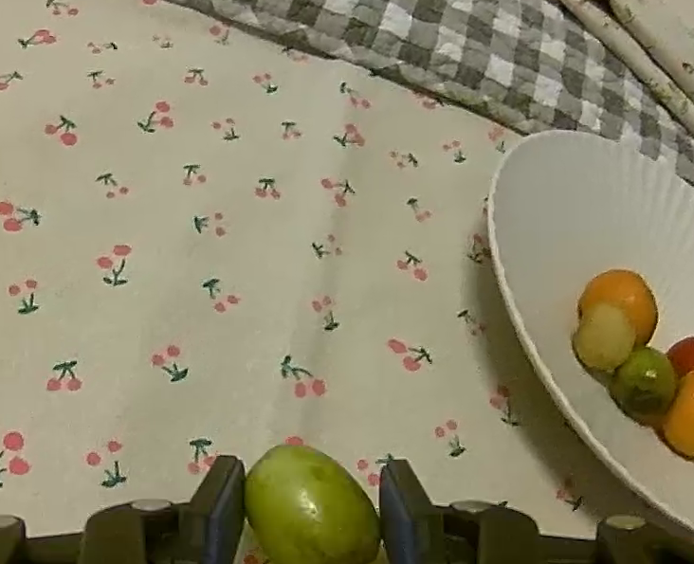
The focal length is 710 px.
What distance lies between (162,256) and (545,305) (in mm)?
151

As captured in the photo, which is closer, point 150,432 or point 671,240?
point 150,432

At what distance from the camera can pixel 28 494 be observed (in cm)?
17.7

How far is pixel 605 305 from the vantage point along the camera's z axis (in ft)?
0.876

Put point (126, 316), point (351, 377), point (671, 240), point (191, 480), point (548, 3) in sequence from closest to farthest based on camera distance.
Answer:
point (191, 480) < point (126, 316) < point (351, 377) < point (671, 240) < point (548, 3)

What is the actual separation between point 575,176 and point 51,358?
0.247 metres

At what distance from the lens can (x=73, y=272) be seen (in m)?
0.227

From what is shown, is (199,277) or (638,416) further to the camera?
(638,416)

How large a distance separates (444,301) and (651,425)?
0.102 meters

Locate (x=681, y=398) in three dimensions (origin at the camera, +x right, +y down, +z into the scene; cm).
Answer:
(13.5, 4.6, 25.9)

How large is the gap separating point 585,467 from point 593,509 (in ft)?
0.059

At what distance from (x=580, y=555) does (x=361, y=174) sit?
0.234m

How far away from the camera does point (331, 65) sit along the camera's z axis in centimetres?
34.9

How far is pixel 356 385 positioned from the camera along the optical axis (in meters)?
0.244

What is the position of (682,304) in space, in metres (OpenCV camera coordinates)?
(0.174, 0.011, 0.337)

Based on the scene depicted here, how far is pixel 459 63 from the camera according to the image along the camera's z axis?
0.362 metres

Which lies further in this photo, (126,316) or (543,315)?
(543,315)

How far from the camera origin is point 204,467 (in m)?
0.203

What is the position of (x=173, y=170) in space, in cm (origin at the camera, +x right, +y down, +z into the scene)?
(-6.8, -4.5, 27.2)

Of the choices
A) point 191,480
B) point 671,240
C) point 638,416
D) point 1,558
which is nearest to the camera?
point 1,558

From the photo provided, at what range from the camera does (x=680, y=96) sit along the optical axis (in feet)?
1.336

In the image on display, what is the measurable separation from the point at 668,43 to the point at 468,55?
0.149 meters

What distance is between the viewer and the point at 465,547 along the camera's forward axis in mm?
108
